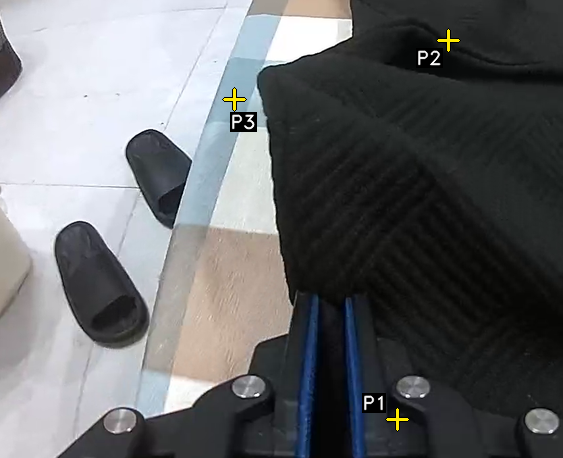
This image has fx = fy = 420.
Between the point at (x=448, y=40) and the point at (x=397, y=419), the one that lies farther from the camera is the point at (x=448, y=40).
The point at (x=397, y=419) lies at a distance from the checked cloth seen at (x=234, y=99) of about 218mm.
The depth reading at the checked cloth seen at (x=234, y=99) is 247mm.
